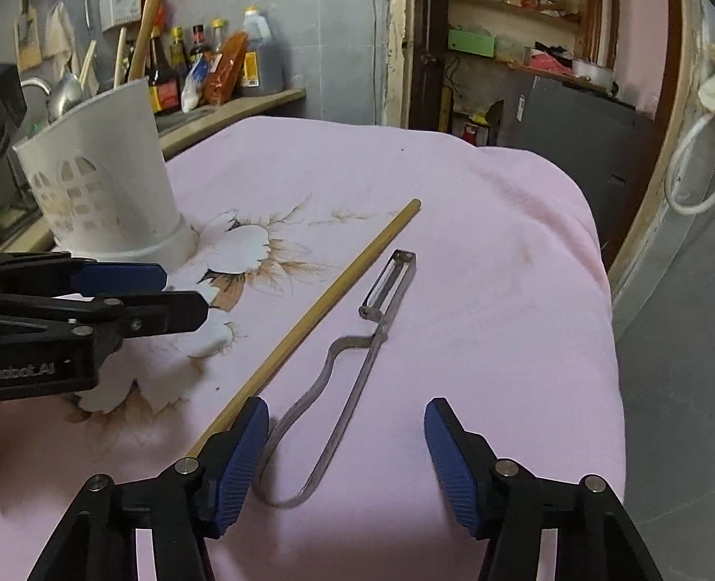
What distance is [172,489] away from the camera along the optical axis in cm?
5.7

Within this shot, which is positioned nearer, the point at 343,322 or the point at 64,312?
the point at 64,312

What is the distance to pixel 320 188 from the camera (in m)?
0.258

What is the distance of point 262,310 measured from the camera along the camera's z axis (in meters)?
0.168

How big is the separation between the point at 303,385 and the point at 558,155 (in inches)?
44.24

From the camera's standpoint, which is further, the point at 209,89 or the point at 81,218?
the point at 209,89

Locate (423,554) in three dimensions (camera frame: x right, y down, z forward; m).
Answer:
(0.024, 0.090, 0.082)

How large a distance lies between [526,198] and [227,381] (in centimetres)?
26.0

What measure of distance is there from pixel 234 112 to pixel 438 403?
25.20 inches

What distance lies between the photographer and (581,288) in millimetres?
179

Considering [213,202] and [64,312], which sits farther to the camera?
[213,202]

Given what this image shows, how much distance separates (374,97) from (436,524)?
2.615 feet

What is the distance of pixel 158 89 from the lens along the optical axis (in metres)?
0.575

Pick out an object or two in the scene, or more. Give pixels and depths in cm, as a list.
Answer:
- peeler (346, 358): 14.4 cm
- chopstick (314, 321): 16.0 cm
- cloth (504, 284): 17.8 cm

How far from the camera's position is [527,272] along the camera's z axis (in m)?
0.186

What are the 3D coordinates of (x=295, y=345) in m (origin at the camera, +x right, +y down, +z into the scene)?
(-0.029, 0.026, 0.150)

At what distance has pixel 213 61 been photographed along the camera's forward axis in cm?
57.6

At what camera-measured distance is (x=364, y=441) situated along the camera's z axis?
11.4 cm
